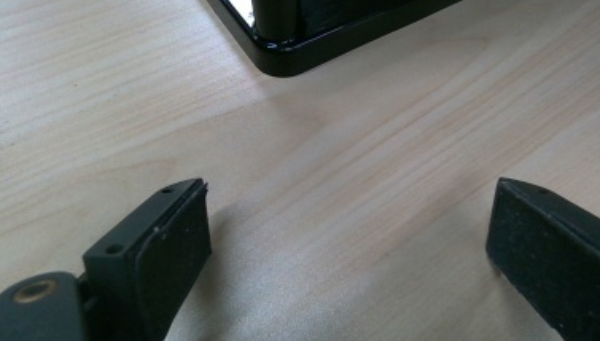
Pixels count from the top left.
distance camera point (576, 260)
6.0 cm.

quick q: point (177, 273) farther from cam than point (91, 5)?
No.

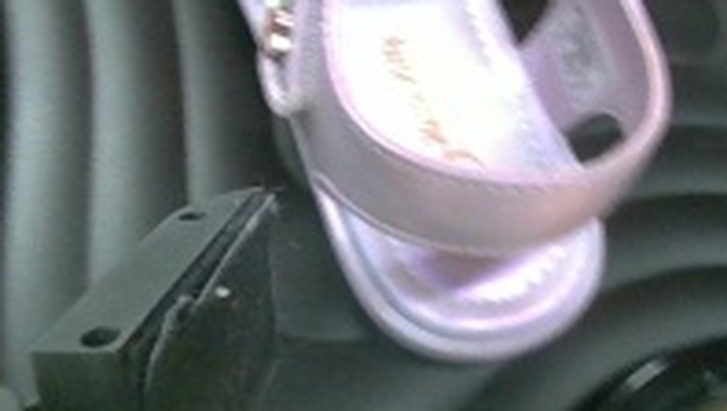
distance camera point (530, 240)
12.0 cm.

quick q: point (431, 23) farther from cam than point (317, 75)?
Yes.

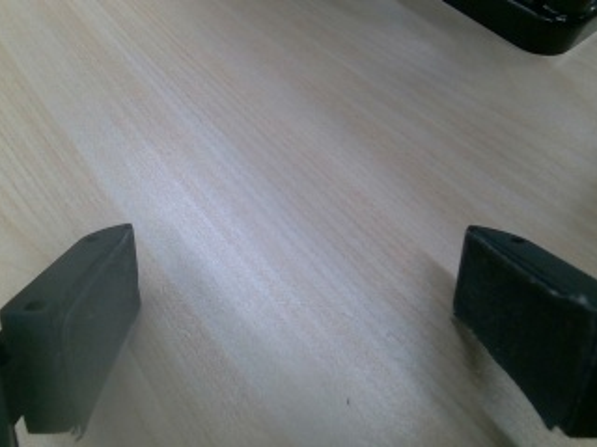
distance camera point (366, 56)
14.9 cm.

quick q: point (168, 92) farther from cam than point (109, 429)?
Yes.

